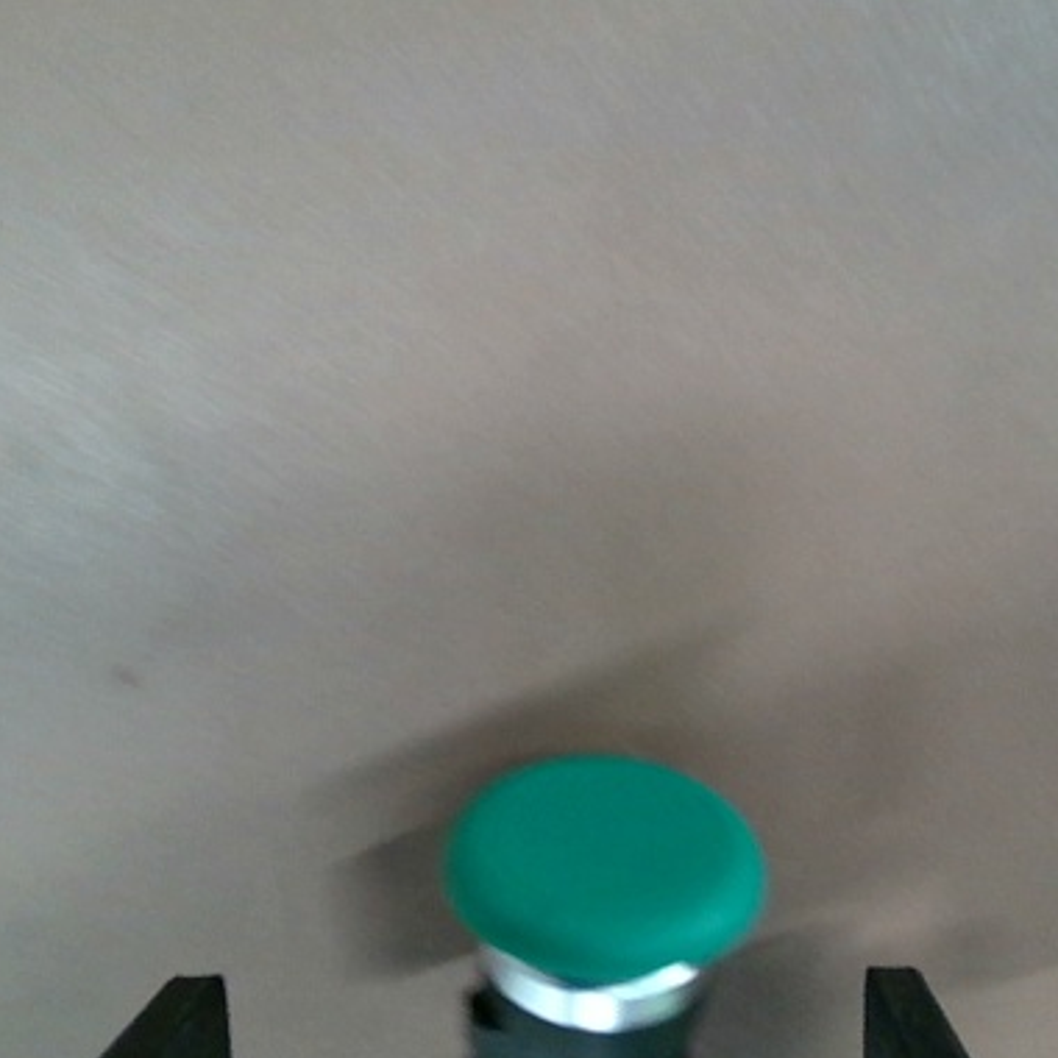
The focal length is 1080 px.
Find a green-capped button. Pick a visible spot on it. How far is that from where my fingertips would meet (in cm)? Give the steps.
Where the fingertips would meet: pixel (553, 996), depth ≈ 16.4 cm
Green-capped button: pixel (602, 870), depth ≈ 12.6 cm
Forward = object depth - fingertip depth = 12.6 - 16.4 = -3.8 cm
Right of the fingertips ≈ 0.8 cm
Down from the fingertips ≈ -2.9 cm
Distance = √(forward² + right² + down²) = √((-3.8)² + 0.8² + (-2.9)²) = 4.8 cm
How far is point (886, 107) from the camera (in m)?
0.13
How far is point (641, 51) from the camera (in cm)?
12.6
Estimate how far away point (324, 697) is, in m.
0.15
